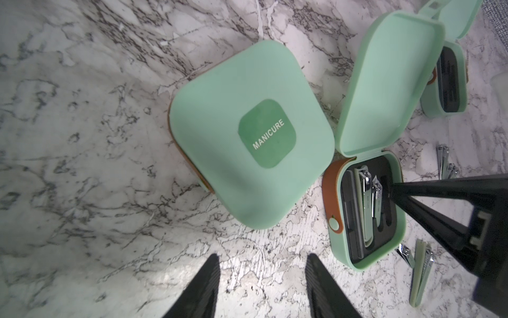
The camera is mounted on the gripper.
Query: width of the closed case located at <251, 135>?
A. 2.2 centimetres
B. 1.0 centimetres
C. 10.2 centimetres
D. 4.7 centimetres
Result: C.
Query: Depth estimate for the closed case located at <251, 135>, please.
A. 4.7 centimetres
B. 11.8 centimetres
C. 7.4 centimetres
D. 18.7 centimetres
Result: B.
